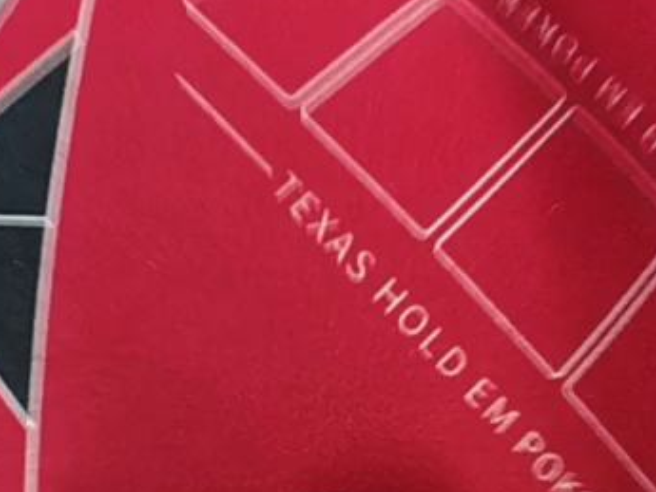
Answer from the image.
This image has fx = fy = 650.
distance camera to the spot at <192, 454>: 11.1 cm
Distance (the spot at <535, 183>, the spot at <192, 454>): 8.4 cm
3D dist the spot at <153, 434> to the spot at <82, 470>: 1.6 cm
